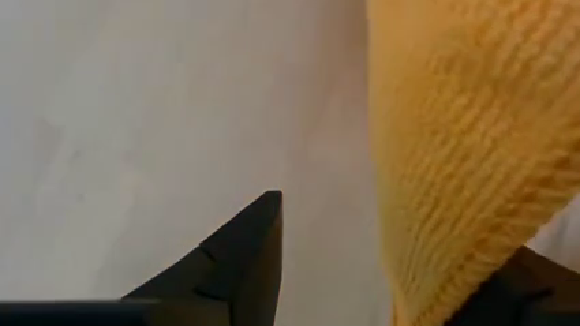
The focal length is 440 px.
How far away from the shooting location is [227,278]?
65mm

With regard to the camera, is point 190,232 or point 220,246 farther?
point 190,232

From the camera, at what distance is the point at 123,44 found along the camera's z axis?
0.547ft

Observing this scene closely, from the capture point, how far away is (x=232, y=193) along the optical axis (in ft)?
0.522

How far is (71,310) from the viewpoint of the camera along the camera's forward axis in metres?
0.036

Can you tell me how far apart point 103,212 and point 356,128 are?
95 mm

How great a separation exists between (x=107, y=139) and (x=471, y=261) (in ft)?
0.437

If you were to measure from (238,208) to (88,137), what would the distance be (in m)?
0.060

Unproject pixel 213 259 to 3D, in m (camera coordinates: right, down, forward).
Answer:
(-0.012, 0.015, 0.071)

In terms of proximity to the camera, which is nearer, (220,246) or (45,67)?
(220,246)

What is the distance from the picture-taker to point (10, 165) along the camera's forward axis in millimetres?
156

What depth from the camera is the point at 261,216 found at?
0.295 ft

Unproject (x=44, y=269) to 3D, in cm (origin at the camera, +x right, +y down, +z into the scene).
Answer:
(-8.2, 3.6, 15.1)

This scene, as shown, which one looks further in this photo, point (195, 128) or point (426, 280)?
point (195, 128)

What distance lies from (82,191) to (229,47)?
0.075 m

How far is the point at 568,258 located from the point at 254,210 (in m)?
0.132

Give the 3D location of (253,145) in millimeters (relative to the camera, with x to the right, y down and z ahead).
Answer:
(-13, -7, 163)

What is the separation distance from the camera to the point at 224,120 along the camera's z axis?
0.538 feet

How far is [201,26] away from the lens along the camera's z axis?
17.0 centimetres

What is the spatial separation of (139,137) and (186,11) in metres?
0.053

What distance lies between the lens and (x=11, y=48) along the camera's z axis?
164mm
